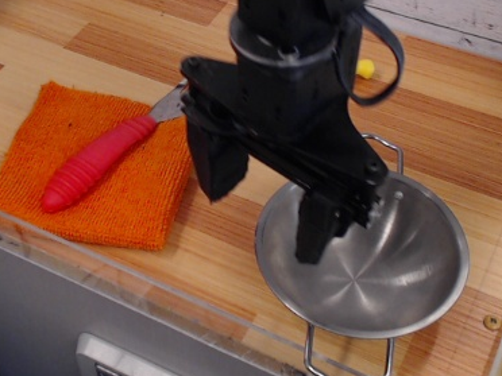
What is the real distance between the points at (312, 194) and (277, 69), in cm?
6.0
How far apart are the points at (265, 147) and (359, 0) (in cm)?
8.2
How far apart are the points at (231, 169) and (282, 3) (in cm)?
12.3
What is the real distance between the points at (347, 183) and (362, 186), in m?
0.006
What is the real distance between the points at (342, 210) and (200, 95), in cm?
7.9
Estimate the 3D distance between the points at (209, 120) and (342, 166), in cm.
6.8
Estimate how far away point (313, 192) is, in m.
0.322
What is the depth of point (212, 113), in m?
0.351
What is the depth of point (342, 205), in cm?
32.5
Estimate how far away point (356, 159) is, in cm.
31.3
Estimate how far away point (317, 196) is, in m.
0.321
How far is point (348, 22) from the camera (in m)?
0.308
